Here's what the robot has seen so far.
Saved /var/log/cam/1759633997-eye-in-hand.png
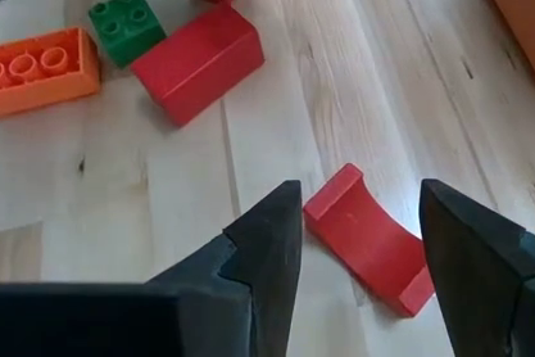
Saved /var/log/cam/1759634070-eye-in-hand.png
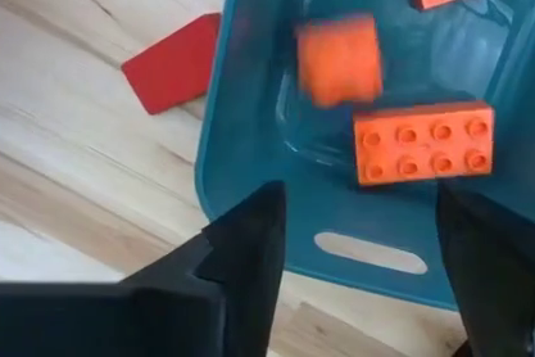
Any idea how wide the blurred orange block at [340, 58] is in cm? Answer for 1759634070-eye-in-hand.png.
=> 3.5 centimeters
